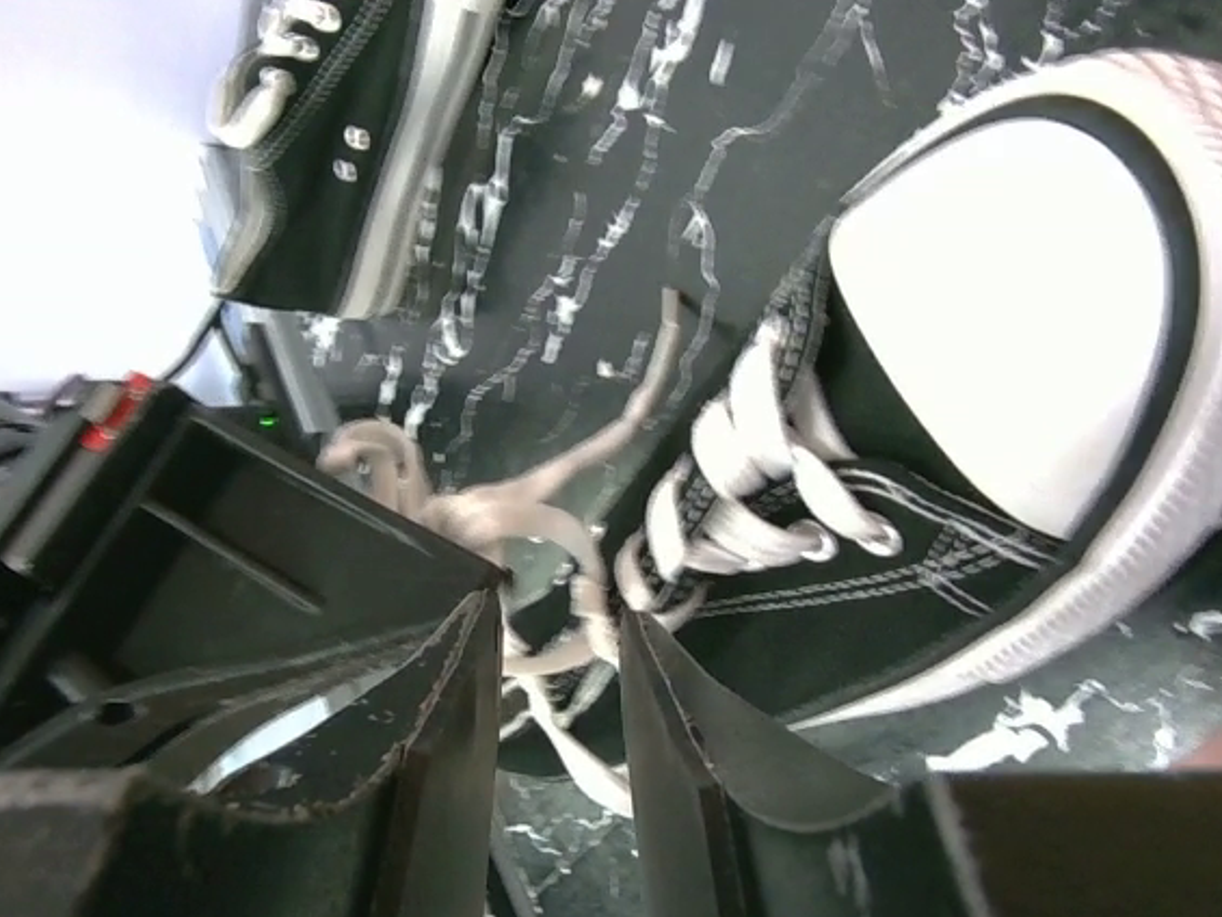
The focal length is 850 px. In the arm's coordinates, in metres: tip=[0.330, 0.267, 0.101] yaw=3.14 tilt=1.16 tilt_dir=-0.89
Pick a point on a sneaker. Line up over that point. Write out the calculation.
Sneaker: pixel (959, 455)
Where the gripper would land: (777, 589)
Error right in the picture ≈ 0.045 m
Error up in the picture ≈ 0.029 m
Picture right, in the arm's axes = (cos(yaw), sin(yaw)) = (cos(3.14), sin(3.14)) = (-1.000, 0.002)
Picture up, in the arm's axes = (-sin(yaw), cos(yaw)) = (-0.002, -1.000)
Move = error right * picture right + error up * picture up = 0.045 * (-1.000, 0.002) + 0.029 * (-0.002, -1.000) = (-0.045, -0.029) m
Target = tip + move = (0.330, 0.267) + (-0.045, -0.029) = (0.285, 0.238) m
Distance to move = sqrt((-0.045)^2 + (-0.029)^2) = 0.054 m
Lined up before moving (within 0.02 m)? 0.054 >= 0.02, so no
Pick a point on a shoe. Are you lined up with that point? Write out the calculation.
Shoe: pixel (334, 115)
Where the gripper would land: (777, 589)
Error right in the picture ≈ -0.213 m
Error up in the picture ≈ 0.163 m
Picture right, in the arm's axes = (cos(yaw), sin(yaw)) = (cos(3.14), sin(3.14)) = (-1.000, 0.002)
Picture up, in the arm's axes = (-sin(yaw), cos(yaw)) = (-0.002, -1.000)
Move = error right * picture right + error up * picture up = -0.213 * (-1.000, 0.002) + 0.163 * (-0.002, -1.000) = (0.213, -0.163) m
Target = tip + move = (0.330, 0.267) + (0.213, -0.163) = (0.543, 0.104) m
Distance to move = sqrt(0.213^2 + (-0.163)^2) = 0.268 m
Lined up (within 0.02 m)? 0.268 >= 0.02, so no
